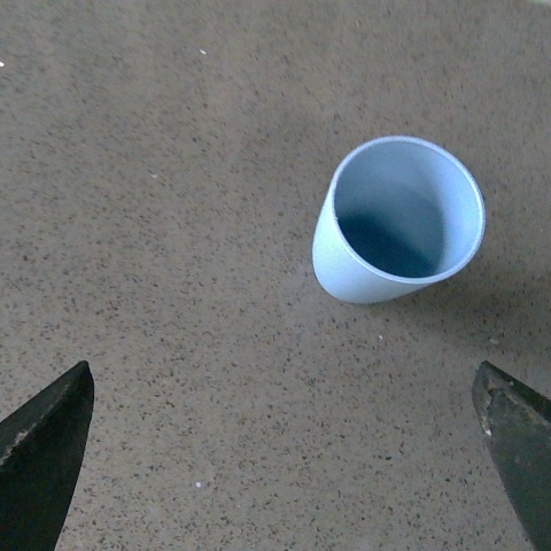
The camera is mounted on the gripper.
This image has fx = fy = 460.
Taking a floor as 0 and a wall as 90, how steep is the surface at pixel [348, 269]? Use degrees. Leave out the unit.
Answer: 83
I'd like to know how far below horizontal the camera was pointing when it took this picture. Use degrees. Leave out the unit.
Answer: 71
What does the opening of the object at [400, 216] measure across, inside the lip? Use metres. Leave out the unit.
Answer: 0.074
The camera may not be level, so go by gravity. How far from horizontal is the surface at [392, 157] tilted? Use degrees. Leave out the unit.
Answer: 85
